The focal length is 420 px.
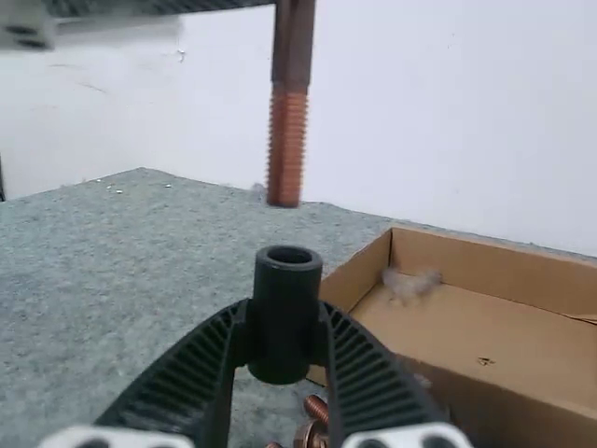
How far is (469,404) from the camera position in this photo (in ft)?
0.600

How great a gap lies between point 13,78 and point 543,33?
0.952 meters

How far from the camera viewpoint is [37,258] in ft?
1.277

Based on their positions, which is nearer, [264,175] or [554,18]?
[554,18]

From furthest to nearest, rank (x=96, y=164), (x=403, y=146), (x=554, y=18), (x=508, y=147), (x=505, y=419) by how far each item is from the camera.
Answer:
(x=96, y=164), (x=403, y=146), (x=508, y=147), (x=554, y=18), (x=505, y=419)

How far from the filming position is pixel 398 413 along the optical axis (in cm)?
8.1

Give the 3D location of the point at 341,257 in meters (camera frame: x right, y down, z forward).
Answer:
(0.032, 0.031, 0.394)

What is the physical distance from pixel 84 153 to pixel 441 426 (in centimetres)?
87.1

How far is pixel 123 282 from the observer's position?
34.6cm

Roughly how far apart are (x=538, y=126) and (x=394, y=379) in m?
0.366

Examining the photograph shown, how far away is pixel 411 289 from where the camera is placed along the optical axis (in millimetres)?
320

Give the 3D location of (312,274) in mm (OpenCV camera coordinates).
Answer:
(1, 13, 112)

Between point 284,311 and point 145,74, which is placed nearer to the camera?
point 284,311

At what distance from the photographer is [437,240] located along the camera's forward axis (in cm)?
32.6

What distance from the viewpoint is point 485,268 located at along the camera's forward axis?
31.3 cm

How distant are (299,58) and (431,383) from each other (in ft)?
0.495

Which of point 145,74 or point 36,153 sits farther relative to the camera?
point 36,153

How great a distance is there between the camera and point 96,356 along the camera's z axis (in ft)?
0.849

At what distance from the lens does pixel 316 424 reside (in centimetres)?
19.7

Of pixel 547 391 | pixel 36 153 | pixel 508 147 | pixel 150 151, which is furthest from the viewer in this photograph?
pixel 36 153

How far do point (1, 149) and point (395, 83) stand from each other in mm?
982

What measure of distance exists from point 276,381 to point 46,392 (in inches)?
7.07

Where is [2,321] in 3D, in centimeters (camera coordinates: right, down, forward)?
(-21.3, 6.8, 29.2)
